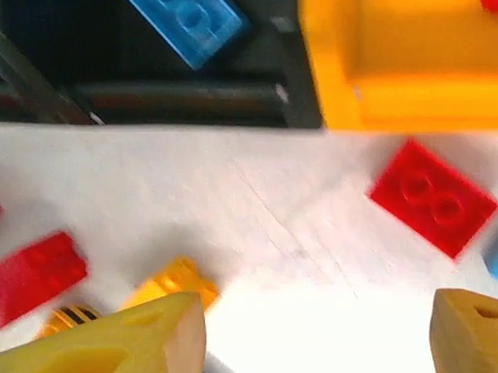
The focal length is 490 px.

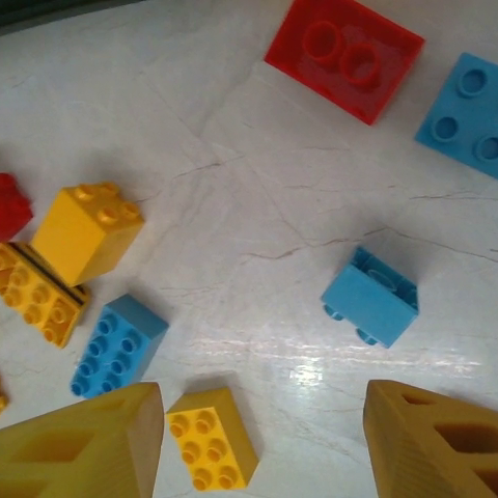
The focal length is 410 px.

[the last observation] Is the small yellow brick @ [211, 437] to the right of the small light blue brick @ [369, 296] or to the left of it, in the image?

left

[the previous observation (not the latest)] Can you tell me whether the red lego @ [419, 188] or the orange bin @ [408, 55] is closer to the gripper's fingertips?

the red lego

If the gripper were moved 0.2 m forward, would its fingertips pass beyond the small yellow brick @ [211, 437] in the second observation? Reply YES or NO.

YES

